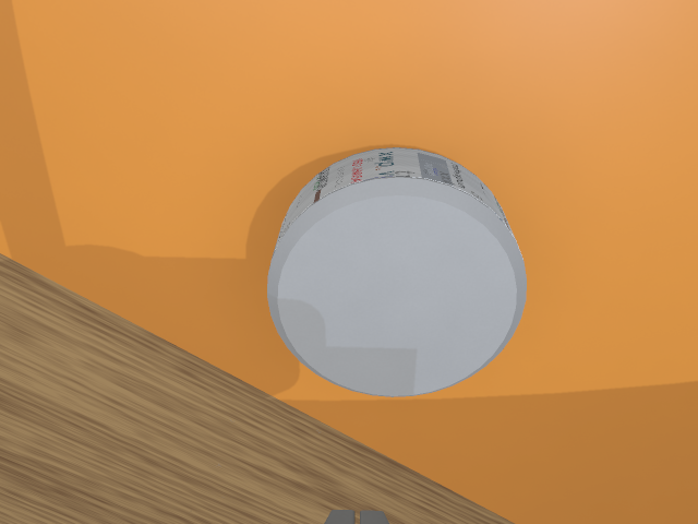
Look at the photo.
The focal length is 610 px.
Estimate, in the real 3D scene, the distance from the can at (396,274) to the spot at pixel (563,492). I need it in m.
0.166
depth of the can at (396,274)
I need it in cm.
19.2
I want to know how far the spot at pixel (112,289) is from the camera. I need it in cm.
24.0
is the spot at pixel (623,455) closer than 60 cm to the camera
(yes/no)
yes
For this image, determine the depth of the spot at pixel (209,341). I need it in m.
0.251
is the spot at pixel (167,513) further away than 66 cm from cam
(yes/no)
no
